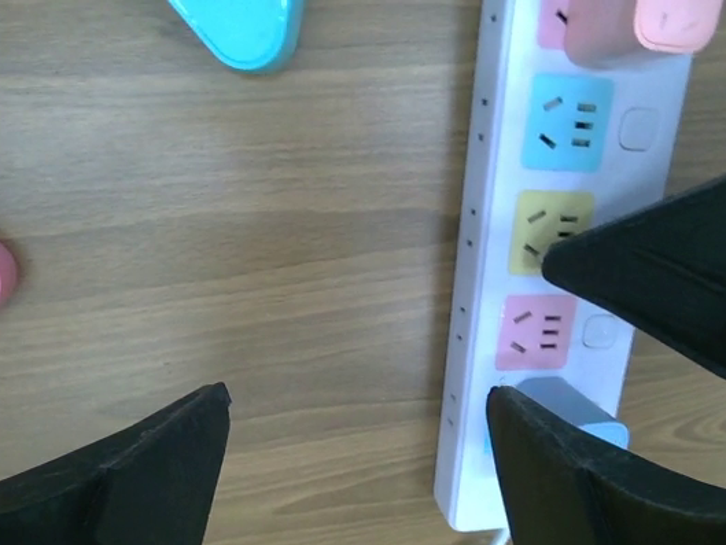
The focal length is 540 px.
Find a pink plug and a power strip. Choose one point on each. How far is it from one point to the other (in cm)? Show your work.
Pink plug: pixel (614, 33), depth ≈ 16.6 cm
Power strip: pixel (571, 143), depth ≈ 20.6 cm
Gap in the image plane ≈ 2.0 cm
Depth gap = 20.6 - 16.6 = 4.0 cm
Straight-line distance = √(gap in the image plane² + depth gap²) = √(2.0² + 4.0²) = 4.5 cm
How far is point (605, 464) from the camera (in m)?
0.088
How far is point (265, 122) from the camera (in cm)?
21.1
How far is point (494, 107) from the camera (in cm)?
19.8
